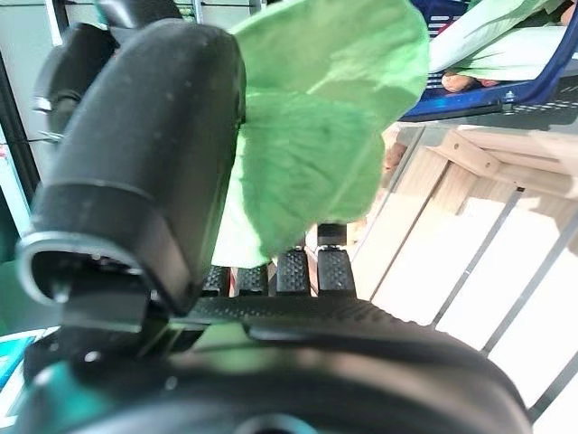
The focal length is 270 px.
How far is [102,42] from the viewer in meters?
0.213

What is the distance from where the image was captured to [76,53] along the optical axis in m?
0.202

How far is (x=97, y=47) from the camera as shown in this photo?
211 millimetres

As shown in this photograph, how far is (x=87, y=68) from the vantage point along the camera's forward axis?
0.207m

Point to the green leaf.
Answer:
(317, 136)

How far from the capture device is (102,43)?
213mm

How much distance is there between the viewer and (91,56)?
0.208 m

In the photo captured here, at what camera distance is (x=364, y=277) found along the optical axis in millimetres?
443
